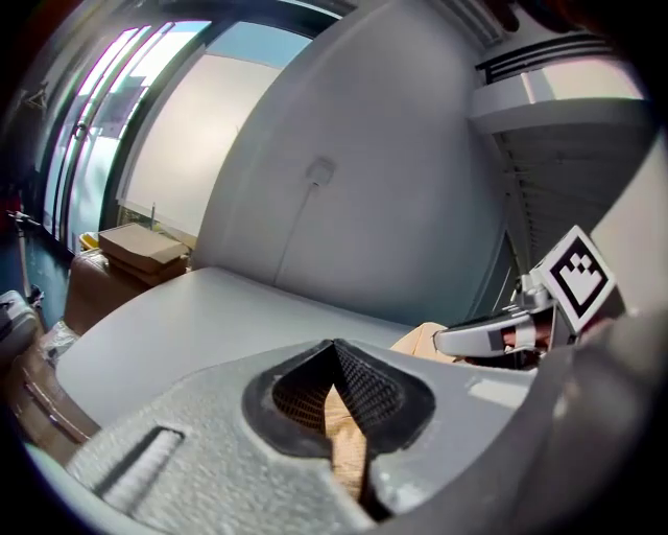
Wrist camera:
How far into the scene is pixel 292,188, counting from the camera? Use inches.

Around 23.0 in.

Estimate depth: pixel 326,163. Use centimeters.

Around 59.1 cm.

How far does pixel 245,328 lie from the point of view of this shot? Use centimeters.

Around 33.4 cm.

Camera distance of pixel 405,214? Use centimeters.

Around 77.0 cm.

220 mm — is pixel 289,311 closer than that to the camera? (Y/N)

N.

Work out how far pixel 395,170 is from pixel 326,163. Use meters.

Around 0.352 m.

